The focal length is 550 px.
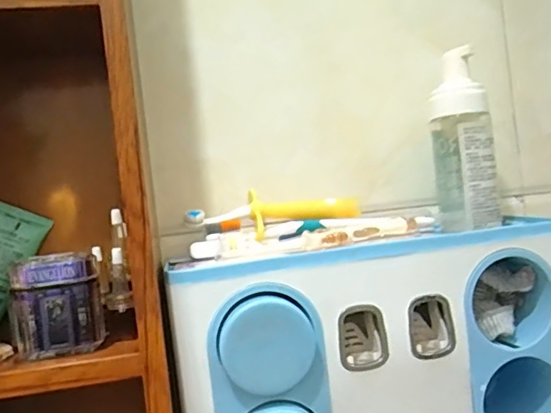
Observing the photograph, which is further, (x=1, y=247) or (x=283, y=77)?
(x=283, y=77)

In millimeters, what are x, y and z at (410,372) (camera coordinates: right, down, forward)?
(97, 120, 396)

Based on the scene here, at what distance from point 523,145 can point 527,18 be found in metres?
0.122

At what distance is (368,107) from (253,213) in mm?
158

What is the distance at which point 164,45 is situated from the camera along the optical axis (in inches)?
18.35

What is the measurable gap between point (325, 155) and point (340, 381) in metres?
0.199

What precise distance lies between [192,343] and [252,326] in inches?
1.70

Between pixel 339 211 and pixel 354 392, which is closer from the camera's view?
pixel 354 392

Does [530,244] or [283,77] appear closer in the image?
[530,244]

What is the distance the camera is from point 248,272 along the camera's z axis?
1.250 feet

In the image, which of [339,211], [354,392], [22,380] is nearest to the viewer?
[22,380]

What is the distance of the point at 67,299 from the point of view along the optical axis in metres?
0.364

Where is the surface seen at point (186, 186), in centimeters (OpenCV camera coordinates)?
(-7.6, -1.7, 46.6)

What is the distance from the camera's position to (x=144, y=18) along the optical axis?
1.514ft

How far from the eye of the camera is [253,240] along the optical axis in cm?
42.5

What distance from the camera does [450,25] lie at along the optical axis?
1.694ft

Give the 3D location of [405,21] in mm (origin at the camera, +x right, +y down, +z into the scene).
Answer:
(121, -172, 511)

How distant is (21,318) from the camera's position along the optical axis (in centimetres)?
36.1

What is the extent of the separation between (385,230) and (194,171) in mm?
167

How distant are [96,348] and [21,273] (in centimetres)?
7.0

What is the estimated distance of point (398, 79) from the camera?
1.678 feet

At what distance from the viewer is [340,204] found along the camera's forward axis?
45.2 centimetres

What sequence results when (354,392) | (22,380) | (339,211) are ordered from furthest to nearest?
1. (339,211)
2. (354,392)
3. (22,380)
